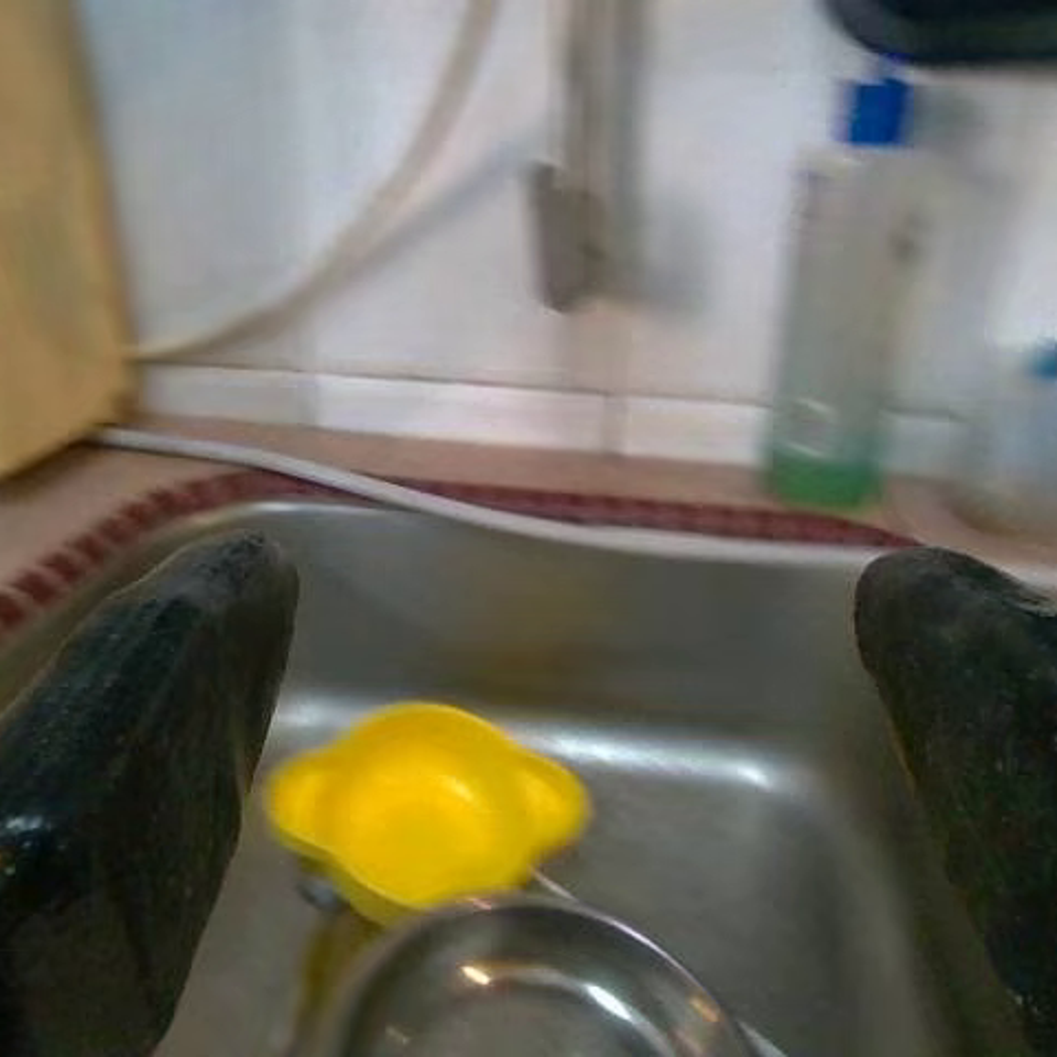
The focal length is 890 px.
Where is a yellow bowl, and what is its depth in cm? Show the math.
Location: (419, 802)
Opposite edges: (315, 871), (535, 751)
Size in the image = √((535 - 315)² + (871 - 751)²) = 251 px
Actual size ≈ 11.8 cm
Distance = focal length × actual size / size in the image = 890 × 11.8 / 251 = 41.8 cm
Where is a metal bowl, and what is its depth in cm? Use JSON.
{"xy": [514, 978], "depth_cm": 34.7}
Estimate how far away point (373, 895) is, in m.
0.375
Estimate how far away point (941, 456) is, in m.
0.484
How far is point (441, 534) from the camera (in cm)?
46.3
